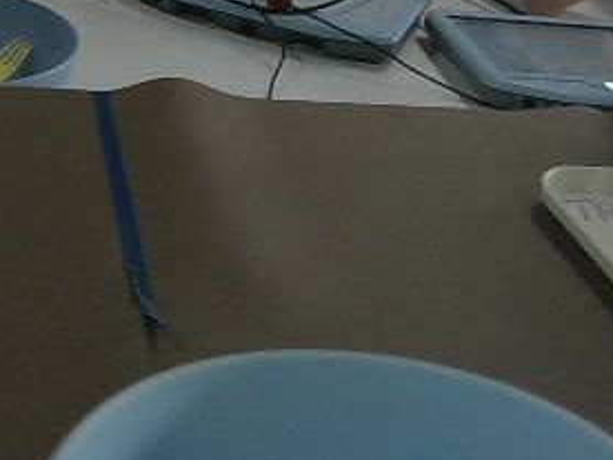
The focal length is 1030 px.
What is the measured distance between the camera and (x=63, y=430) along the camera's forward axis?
1.263ft

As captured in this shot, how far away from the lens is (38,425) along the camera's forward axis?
15.15 inches

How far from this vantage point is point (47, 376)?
408 millimetres

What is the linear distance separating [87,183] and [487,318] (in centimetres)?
21.6

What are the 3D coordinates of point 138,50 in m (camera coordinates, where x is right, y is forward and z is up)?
(-0.160, 0.969, 0.171)

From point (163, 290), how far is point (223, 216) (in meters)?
0.077

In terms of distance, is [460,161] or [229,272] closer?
[229,272]

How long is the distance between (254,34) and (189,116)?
431 mm

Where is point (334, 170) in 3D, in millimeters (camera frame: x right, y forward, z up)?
(16, 602, 35)

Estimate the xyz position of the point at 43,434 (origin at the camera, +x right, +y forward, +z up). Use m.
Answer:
(-0.097, 0.382, -0.075)

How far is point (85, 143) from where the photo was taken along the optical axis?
580mm

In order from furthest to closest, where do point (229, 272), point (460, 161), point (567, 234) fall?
point (460, 161) > point (567, 234) > point (229, 272)

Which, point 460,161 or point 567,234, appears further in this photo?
point 460,161

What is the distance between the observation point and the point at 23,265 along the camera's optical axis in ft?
1.538

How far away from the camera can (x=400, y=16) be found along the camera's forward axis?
1.099m

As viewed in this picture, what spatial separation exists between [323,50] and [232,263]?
0.568 meters

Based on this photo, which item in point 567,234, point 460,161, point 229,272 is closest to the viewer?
point 229,272

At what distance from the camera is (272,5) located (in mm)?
1049

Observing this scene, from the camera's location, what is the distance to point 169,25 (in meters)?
1.038

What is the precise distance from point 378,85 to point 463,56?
10.0cm

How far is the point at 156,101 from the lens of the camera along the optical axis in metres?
0.636
